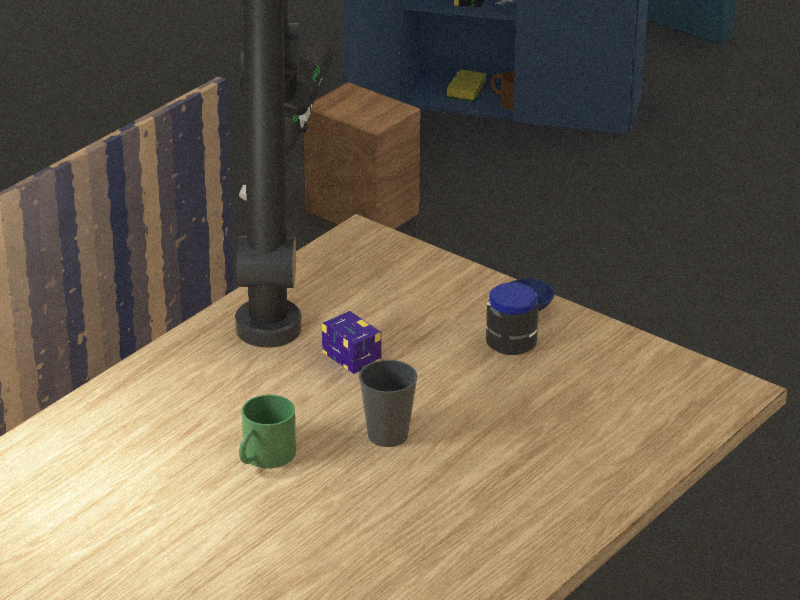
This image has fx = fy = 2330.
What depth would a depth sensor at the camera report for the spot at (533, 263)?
Maybe 5.27 m.
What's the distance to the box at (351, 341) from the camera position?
Estimated at 3.74 m.
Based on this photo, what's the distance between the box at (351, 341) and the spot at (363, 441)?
Close to 0.20 m.
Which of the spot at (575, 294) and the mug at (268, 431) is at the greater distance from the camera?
The spot at (575, 294) is farther.
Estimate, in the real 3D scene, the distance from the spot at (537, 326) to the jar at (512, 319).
About 0.06 m apart.
